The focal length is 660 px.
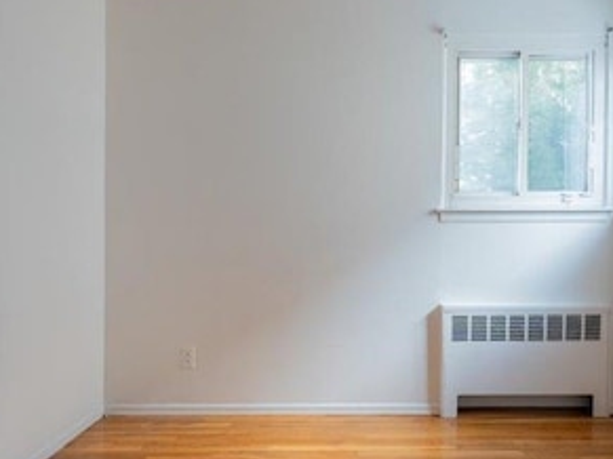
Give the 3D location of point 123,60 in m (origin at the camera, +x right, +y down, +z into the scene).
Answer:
(-1.07, -0.99, 3.78)

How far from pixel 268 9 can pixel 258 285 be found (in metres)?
1.60

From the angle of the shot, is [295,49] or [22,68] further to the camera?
[295,49]

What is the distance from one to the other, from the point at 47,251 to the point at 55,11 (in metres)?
1.18

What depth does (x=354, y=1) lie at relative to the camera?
3.76 m

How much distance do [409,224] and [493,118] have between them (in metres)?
0.79

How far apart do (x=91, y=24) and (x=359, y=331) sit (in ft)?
7.52

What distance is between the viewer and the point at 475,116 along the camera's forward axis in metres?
3.86

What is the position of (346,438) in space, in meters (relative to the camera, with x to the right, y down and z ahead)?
(0.20, 1.07, 3.49)

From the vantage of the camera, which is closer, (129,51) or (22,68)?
(22,68)

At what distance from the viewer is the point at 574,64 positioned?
3.83m

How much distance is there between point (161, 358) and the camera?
3866 mm

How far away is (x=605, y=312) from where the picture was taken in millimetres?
3799

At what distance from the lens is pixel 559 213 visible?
381 centimetres

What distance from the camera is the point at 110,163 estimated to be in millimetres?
3813

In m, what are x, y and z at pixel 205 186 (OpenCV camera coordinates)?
(-0.59, -0.26, 3.83)

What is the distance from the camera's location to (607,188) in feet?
12.5

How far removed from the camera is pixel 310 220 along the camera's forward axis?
383cm

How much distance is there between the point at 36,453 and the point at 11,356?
1.79 feet

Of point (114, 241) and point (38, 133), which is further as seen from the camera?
point (114, 241)

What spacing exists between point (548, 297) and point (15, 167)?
290 centimetres
